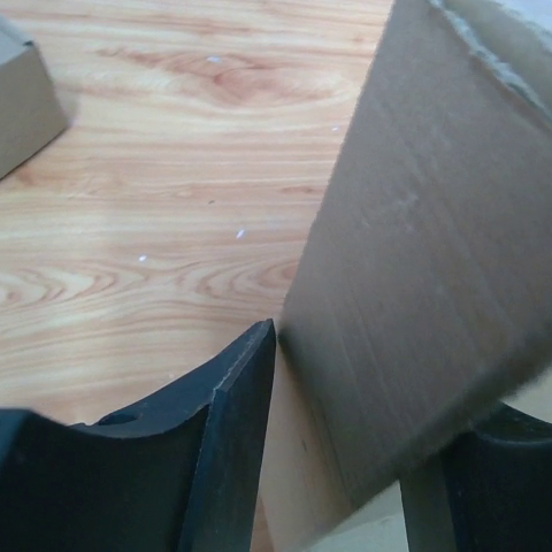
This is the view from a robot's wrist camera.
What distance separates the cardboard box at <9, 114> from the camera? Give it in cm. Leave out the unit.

26.1

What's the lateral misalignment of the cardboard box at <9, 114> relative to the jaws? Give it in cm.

left 19.2

